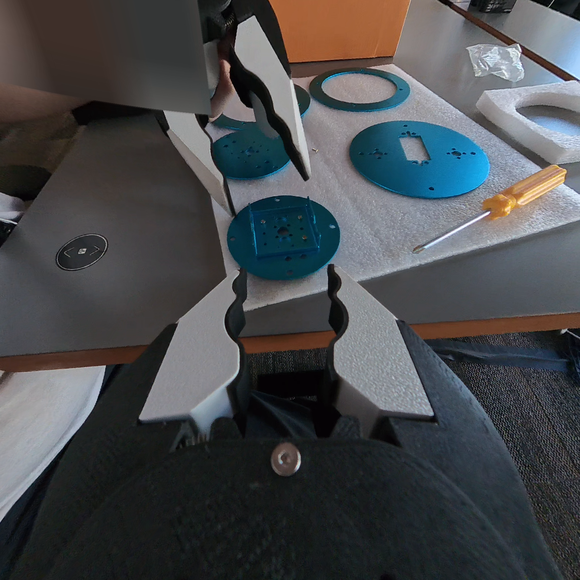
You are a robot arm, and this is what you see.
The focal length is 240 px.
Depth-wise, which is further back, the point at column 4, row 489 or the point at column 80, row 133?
point at column 80, row 133
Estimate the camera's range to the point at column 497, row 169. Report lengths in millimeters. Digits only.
211
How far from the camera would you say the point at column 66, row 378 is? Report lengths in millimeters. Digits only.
203
